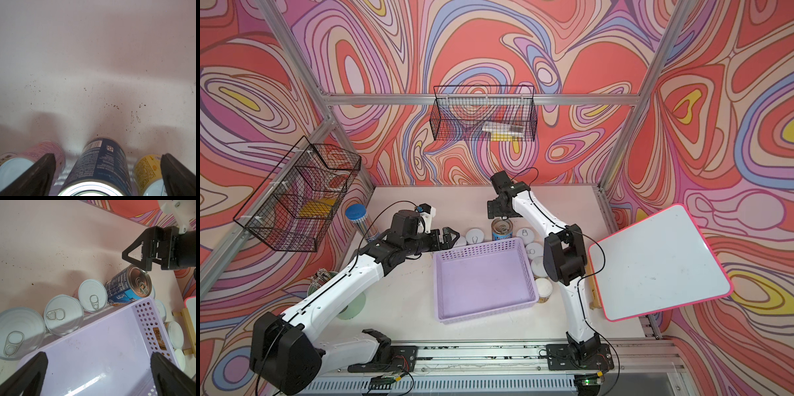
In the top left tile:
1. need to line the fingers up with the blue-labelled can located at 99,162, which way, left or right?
left
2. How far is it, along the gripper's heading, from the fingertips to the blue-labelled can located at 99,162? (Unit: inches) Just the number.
0.8
